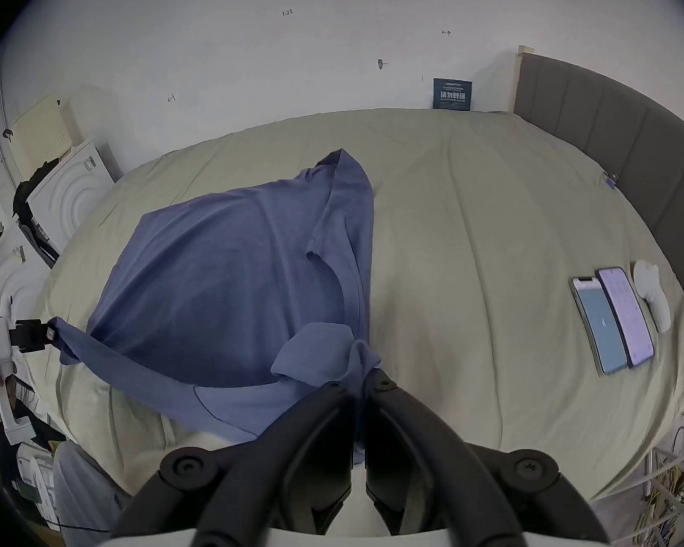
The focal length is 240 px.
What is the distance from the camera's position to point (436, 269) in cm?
28.1

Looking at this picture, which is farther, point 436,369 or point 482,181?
point 482,181

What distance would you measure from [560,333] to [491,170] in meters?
0.345

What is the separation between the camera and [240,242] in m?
0.354

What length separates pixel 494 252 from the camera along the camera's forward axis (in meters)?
0.282

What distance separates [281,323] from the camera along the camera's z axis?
10.25 inches

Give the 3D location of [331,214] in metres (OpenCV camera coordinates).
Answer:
(-0.016, -0.084, 0.335)

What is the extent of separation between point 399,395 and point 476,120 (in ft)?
2.890

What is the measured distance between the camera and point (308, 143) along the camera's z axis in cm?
58.0

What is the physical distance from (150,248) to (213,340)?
295 mm

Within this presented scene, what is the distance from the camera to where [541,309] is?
222 millimetres

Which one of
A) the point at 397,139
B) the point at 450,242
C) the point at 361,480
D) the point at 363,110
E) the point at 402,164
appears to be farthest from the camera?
the point at 363,110

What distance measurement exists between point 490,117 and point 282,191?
2.574 ft

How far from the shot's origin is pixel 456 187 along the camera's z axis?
0.372 m

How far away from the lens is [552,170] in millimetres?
375

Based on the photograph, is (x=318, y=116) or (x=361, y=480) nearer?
(x=361, y=480)

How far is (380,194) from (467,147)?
0.965 feet

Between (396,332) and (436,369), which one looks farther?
(396,332)

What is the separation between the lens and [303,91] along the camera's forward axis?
0.806 metres

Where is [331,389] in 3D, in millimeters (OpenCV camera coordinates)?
(-5, 47, 91)

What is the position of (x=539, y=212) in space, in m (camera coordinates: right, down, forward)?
(0.338, -0.105, 0.309)

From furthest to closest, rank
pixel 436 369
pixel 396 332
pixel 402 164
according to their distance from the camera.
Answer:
pixel 402 164 → pixel 396 332 → pixel 436 369

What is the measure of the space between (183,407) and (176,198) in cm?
53.4
